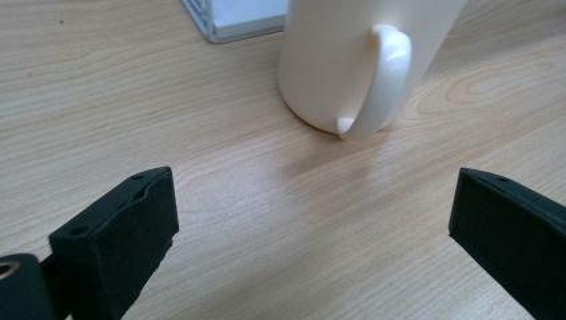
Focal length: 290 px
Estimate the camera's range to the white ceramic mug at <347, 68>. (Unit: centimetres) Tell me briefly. Around 13.7 cm.
